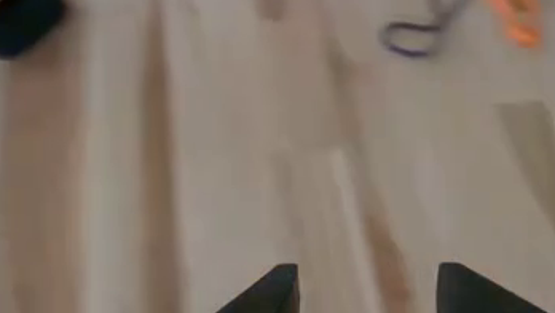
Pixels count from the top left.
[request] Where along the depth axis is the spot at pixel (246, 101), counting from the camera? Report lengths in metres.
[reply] Roughly 0.288 m
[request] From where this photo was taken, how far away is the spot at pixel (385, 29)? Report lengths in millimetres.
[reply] Roughly 317 mm
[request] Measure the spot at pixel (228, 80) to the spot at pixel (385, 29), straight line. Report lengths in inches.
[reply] Roughly 4.0 in
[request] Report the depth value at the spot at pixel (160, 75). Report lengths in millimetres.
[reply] Roughly 296 mm
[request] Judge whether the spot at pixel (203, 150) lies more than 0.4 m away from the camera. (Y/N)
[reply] N
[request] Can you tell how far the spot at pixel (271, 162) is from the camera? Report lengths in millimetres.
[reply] Roughly 269 mm
